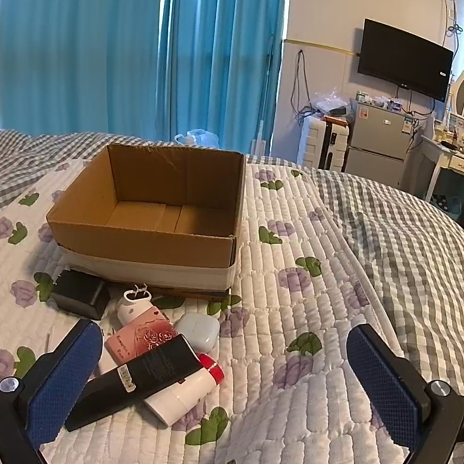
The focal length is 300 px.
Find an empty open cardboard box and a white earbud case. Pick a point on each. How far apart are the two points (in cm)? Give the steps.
Empty open cardboard box: at (150, 246), depth ≈ 29.3 cm
White earbud case: at (196, 330), depth ≈ 30.8 cm
Gap in the image plane ≈ 10.2 cm
Depth gap = 30.8 − 29.3 = 1.5 cm
Total distance = √(gap in the image plane² + depth gap²) = √(10.2² + 1.5²) = 10.3 cm
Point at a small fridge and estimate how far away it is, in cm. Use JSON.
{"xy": [377, 141], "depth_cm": 159.3}
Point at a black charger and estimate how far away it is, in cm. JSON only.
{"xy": [79, 294], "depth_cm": 31.1}
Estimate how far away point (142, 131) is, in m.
2.03
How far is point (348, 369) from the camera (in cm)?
19.3
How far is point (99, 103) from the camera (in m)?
1.44
